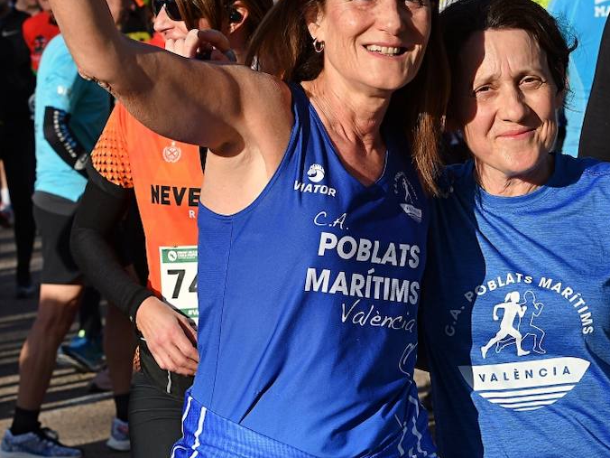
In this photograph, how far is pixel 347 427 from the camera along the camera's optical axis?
8.22 feet

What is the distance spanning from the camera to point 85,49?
7.17ft

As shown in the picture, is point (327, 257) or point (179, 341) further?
point (179, 341)

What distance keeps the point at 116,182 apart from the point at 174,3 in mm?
473

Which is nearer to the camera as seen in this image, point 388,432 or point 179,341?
point 388,432

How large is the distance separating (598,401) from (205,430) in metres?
0.72

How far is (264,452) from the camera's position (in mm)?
2496

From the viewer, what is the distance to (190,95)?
2328 millimetres

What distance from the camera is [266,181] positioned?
2.46 metres

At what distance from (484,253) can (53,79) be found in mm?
4490

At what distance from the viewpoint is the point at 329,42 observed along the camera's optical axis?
2611mm

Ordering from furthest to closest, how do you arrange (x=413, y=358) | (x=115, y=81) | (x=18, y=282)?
(x=18, y=282) > (x=413, y=358) > (x=115, y=81)

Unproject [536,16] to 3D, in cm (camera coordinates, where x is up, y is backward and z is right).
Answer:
(40, -281, 44)

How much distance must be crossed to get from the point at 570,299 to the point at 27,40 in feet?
28.5

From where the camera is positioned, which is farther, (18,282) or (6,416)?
(18,282)

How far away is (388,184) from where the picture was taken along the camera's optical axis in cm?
262

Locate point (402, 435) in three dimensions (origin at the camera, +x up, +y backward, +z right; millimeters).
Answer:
(-360, -2590, 169)

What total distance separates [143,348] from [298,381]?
3.84ft

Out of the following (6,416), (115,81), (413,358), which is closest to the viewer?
(115,81)

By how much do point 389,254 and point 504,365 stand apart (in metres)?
0.33

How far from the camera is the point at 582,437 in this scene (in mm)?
2708

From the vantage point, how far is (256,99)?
2459mm

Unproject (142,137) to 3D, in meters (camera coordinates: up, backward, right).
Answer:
(0.22, -3.70, -0.40)
